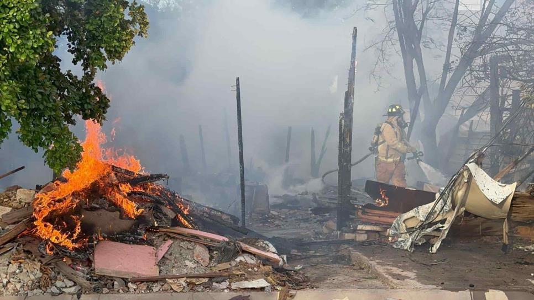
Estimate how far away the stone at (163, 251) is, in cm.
711.3
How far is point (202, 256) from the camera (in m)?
7.215
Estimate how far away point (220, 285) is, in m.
6.648
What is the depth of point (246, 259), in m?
7.363
